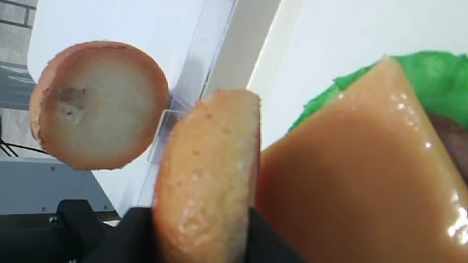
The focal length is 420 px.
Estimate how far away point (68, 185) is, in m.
1.030
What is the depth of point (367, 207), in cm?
13.5
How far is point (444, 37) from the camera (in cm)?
17.5
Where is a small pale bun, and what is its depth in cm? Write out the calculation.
Location: (99, 97)
Edges: (68, 164), (128, 45)
Span in the image = √((128 − 68)² + (164 − 45)²) = 133 px
True span ≈ 9.2 cm
Depth = focal length × true span / span in the image = 420 × 9.2 / 133 = 29.1 cm
